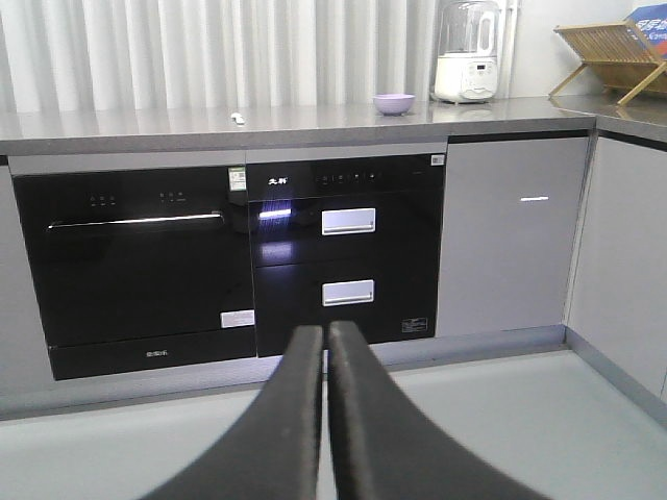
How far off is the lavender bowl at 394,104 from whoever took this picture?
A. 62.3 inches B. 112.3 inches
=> A.
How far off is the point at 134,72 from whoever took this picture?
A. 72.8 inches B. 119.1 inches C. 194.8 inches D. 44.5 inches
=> A.
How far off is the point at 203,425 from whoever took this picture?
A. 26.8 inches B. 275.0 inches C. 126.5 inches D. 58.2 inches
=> D.
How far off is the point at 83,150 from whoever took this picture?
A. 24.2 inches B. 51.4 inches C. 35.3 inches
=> B.
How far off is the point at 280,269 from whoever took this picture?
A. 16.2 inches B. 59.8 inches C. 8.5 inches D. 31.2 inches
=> B.
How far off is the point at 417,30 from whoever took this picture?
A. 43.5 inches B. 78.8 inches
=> B.
